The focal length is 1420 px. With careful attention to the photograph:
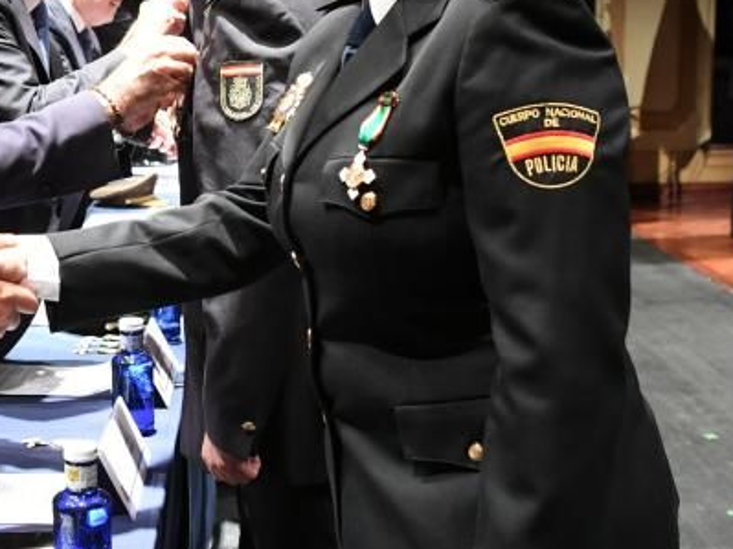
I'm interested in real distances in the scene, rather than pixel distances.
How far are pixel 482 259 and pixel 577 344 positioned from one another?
0.37 ft

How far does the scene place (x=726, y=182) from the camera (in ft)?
37.9

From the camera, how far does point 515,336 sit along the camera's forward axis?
130cm

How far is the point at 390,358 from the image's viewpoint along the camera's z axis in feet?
4.71

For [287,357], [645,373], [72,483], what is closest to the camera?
[72,483]

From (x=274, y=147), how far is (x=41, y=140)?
463 millimetres

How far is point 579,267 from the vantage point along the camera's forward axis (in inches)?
51.0

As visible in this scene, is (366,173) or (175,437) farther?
(175,437)

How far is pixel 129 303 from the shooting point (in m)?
1.83

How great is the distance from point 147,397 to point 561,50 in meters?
1.32

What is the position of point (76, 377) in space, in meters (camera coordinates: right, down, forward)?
(-0.55, 0.20, 2.66)

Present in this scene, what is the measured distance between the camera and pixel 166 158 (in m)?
5.99

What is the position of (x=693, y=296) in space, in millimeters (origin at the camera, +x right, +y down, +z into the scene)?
(1608, 107, 7372)

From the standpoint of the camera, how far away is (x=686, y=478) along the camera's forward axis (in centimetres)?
462

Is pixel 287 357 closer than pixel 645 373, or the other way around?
pixel 287 357

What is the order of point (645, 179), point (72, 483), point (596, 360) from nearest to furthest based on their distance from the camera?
point (596, 360) < point (72, 483) < point (645, 179)

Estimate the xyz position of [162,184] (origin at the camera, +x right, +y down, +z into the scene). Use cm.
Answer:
(-77, -34, 534)

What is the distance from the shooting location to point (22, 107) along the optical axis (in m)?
2.93

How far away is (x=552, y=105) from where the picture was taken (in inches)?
51.7

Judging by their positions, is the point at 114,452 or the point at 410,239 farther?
the point at 114,452

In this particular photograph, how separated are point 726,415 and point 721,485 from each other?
767 millimetres

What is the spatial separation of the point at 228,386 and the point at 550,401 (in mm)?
950

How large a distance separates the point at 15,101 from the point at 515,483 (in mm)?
1931
